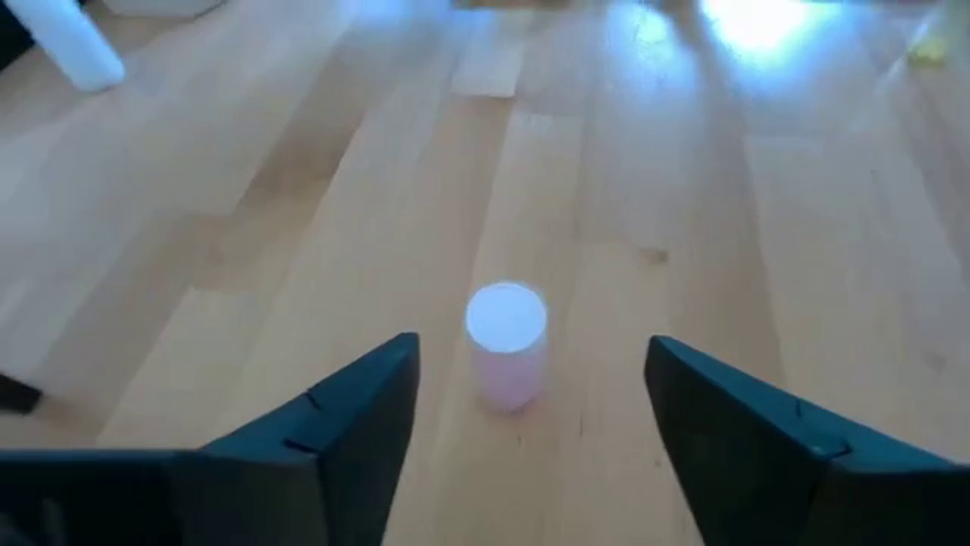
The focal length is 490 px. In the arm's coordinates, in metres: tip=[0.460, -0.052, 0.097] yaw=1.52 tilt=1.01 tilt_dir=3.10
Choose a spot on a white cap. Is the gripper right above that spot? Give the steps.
White cap: at (505, 348)
Where the gripper would land: (520, 486)
Error right in the image ≈ -0.005 m
Error up in the image ≈ 0.025 m
Image right, in the arm's axes = (cos(yaw), sin(yaw)) = (cos(1.52), sin(1.52)) = (0.051, 0.999)
Image up, in the arm's axes = (-sin(yaw), cos(yaw)) = (-0.999, 0.051)
Move = error right × image right + error up × image up = -0.005 × (0.051, 0.999) + 0.025 × (-0.999, 0.051) = (-0.025, -0.004) m
Target = tip + move = (0.460, -0.052) + (-0.025, -0.004) = (0.435, -0.056) m
Distance to move = √((-0.025)² + (-0.004)²) = 0.025 m
Lined up (within 0.02 m)? 0.025 ≥ 0.02, so no
